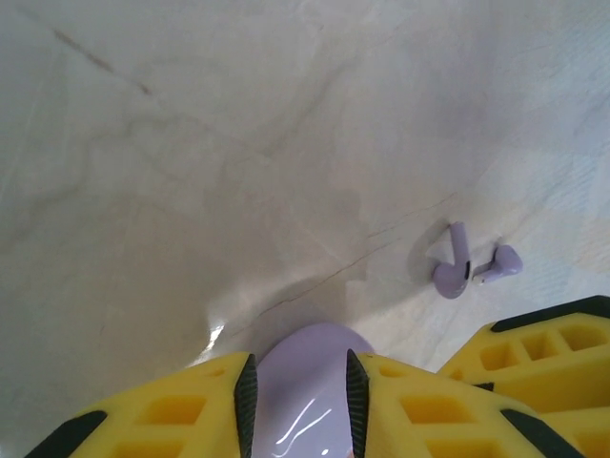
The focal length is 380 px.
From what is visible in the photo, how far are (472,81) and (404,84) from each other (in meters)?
0.042

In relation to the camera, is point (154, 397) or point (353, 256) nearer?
point (154, 397)

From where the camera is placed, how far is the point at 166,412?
68 mm

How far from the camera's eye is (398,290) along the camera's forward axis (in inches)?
5.84

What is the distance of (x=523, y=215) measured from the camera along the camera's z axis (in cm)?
21.2

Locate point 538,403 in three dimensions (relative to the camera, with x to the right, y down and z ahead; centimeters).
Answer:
(6.6, 4.7, 10.2)

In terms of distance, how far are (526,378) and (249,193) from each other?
8.9 cm

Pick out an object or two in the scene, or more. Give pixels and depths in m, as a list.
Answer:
- glossy purple charging case (307, 396): 0.102 m

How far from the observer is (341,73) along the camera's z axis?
101 millimetres

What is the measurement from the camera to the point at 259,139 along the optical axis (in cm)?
9.0

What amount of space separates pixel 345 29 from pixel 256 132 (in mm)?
38

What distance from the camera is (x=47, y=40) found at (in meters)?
0.060

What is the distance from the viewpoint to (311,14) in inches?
3.55

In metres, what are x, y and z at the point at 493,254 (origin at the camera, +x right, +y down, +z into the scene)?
(0.103, 0.013, 0.199)

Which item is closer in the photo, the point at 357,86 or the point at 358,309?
the point at 357,86

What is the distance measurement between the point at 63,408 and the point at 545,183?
25.2 centimetres

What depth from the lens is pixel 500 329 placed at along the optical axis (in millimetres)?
120

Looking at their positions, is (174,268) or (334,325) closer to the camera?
(174,268)
